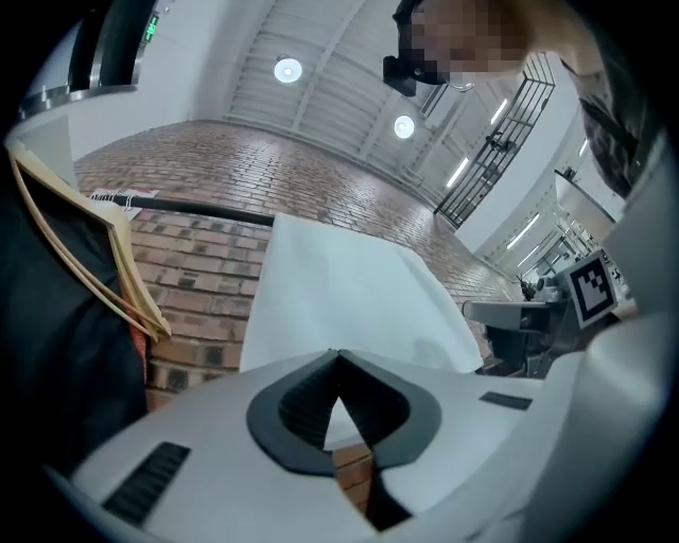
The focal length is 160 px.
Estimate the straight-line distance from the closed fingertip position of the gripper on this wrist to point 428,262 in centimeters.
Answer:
120.0

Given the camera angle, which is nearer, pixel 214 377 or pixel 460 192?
pixel 214 377

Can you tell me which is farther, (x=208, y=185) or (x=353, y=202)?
(x=353, y=202)

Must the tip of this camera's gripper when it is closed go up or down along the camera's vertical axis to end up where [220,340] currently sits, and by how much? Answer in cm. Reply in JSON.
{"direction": "down", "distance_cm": 10.9}

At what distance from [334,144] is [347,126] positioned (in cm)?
58.7

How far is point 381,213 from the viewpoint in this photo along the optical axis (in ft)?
4.528

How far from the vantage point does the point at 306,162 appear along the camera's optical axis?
1588mm

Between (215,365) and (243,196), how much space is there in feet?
2.373

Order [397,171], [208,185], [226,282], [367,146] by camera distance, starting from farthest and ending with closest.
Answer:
[397,171] > [367,146] > [208,185] > [226,282]

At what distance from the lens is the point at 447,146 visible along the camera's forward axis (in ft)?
12.953

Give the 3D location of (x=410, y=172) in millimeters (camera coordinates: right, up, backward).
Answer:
(2290, 3065, -4455)

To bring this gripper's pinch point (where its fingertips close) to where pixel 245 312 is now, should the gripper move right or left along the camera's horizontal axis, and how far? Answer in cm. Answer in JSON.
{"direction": "left", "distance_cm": 23.9}

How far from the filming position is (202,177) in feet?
2.091

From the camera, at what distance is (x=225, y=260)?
0.424 meters

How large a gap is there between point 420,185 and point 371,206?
4.718 m

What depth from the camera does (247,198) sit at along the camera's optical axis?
67.8 centimetres

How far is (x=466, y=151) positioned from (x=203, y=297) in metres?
7.514

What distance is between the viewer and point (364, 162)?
12.858 feet

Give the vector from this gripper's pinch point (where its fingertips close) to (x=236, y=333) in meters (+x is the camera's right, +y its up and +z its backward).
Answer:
(-0.244, -0.099, -0.207)

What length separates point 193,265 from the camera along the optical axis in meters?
0.361

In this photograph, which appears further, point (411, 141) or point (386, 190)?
point (411, 141)

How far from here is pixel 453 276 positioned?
1203 millimetres

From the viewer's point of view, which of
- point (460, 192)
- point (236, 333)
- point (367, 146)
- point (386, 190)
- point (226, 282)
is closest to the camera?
point (236, 333)

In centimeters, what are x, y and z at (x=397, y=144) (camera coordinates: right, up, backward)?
(173.5, 364.4, -390.3)

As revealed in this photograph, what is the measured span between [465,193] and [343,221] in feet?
13.247

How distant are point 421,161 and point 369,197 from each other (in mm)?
4471

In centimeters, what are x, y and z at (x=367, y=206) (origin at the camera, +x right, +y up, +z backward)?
(25.5, 54.1, -134.7)
